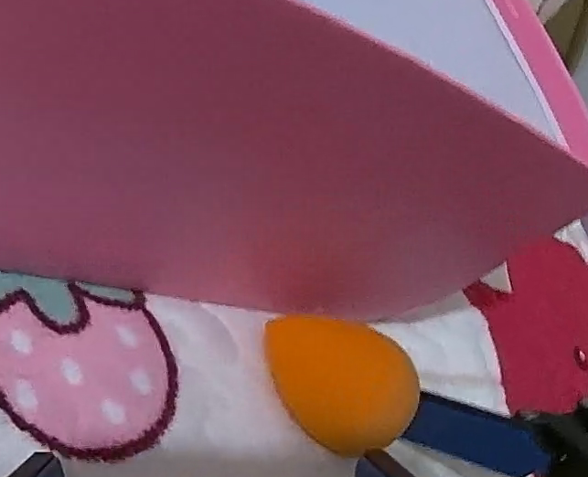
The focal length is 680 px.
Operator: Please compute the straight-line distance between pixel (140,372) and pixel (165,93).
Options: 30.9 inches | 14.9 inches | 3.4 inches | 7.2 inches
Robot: 3.4 inches
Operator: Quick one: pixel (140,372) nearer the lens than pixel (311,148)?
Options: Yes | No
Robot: No
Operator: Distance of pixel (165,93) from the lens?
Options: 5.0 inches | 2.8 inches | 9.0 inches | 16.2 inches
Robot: 5.0 inches
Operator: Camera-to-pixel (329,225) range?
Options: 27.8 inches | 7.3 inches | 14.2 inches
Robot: 7.3 inches
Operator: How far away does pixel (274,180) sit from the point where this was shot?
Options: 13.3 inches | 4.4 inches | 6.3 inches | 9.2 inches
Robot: 6.3 inches
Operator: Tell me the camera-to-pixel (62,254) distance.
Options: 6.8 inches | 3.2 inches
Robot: 6.8 inches
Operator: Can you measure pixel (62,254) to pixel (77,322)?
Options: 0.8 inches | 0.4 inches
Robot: 0.8 inches
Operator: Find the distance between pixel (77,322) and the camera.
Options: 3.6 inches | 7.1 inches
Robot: 7.1 inches
